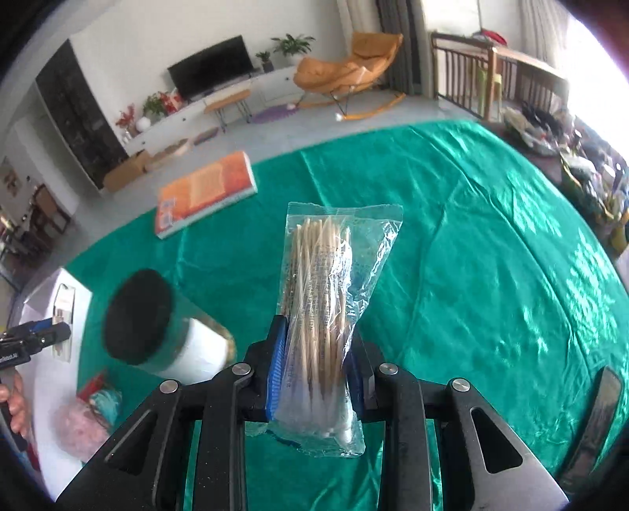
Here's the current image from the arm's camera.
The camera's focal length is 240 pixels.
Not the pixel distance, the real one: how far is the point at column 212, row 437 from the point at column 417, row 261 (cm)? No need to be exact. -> 25
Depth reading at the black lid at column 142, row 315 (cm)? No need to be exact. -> 14
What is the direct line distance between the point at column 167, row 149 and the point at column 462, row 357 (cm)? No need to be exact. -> 297
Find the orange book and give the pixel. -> column 205, row 193
